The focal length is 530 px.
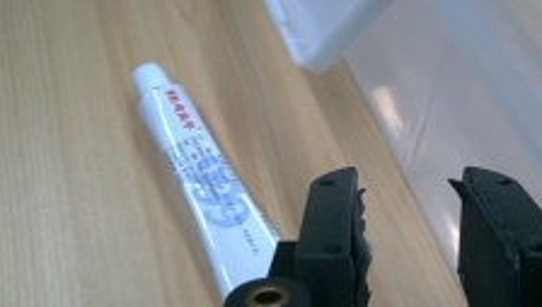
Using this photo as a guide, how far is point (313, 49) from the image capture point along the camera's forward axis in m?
0.188

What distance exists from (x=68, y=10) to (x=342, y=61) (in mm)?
140

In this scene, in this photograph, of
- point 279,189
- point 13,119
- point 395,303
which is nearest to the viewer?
point 395,303

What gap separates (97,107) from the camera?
0.826 ft

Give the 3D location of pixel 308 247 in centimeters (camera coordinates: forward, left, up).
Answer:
(7.7, -0.6, -1.4)

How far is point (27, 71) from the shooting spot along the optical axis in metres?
0.266

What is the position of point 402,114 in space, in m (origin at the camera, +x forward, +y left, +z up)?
(0.243, -0.063, 0.018)

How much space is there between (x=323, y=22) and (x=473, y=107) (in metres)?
0.099

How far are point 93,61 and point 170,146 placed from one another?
0.079 m

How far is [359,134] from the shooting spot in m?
0.238

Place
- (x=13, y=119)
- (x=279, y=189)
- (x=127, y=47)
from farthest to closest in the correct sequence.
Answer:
(x=127, y=47) > (x=13, y=119) > (x=279, y=189)

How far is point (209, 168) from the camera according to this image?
209 mm

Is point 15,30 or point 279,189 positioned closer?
point 279,189

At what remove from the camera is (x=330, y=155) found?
23.2 cm

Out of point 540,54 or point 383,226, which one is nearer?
point 383,226

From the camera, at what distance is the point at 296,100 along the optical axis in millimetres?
251

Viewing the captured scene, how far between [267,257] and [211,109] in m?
0.084

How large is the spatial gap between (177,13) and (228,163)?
0.324ft

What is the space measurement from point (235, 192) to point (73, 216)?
6.5 cm

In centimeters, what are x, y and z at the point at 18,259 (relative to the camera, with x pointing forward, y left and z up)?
(21.1, 9.1, -3.9)

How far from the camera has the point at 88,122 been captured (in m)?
0.247

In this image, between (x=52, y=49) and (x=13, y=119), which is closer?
(x=13, y=119)

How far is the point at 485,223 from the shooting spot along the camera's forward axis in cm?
8.1
